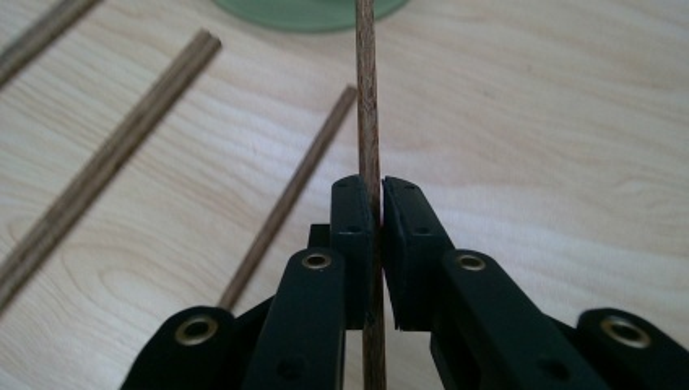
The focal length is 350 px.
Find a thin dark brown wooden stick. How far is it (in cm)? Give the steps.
Position in the image: (44, 36)
Endpoints: (32, 24), (49, 44)
Apparent size = sqrt((49 - 32)^2 + (44 - 24)^2) = 26 px
Real size: about 1.4 cm
Distance = focal length * real size / apparent size = 350 * 1.4 / 26 = 18.8 cm
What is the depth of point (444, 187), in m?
0.17
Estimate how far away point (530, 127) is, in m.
0.19
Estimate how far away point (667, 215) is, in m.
0.17
